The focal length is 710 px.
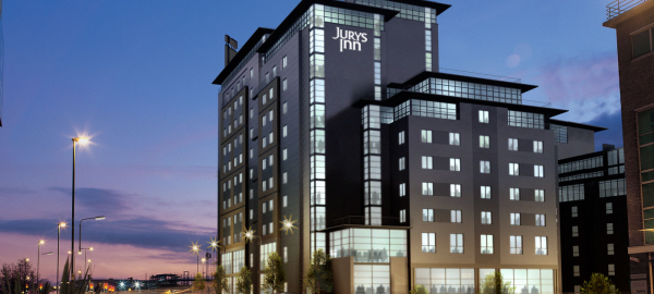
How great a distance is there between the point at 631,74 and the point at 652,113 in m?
3.18

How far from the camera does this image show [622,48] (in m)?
48.1

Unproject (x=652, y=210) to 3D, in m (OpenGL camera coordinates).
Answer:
(20.42, -4.00, -44.72)

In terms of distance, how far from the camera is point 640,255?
44.5 meters

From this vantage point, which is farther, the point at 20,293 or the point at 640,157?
the point at 640,157

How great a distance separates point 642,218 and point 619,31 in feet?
42.1

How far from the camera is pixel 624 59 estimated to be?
157ft

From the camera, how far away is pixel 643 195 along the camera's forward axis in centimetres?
4556

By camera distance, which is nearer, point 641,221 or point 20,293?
point 20,293

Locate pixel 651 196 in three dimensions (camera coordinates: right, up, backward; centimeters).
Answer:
(2048, -313, -4500)

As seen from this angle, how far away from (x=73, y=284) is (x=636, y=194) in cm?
3766

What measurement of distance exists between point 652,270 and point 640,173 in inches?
254

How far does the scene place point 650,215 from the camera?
4484cm

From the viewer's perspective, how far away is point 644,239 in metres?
44.5

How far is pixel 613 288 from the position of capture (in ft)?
258

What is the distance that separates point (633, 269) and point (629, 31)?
51.7 feet

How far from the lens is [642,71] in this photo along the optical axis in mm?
46312

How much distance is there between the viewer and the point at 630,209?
46.2 m

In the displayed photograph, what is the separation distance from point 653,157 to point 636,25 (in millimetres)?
8893

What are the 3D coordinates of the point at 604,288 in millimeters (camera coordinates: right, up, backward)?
(26981, -13729, -69312)
